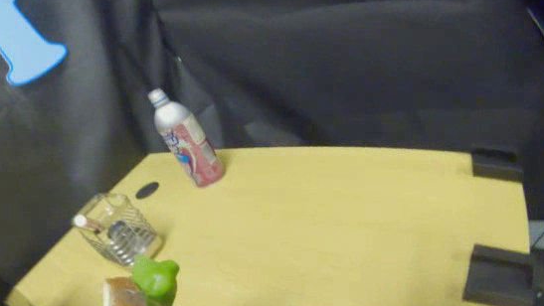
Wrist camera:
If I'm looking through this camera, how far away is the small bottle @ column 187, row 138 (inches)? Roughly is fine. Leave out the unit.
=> 20
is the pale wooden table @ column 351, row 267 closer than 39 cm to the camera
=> yes
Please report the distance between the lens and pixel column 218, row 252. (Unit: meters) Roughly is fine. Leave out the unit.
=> 0.39
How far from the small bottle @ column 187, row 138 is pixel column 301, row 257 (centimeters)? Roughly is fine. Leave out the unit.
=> 29
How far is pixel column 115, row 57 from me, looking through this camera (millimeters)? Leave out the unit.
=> 785
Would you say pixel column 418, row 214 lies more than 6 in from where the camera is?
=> yes
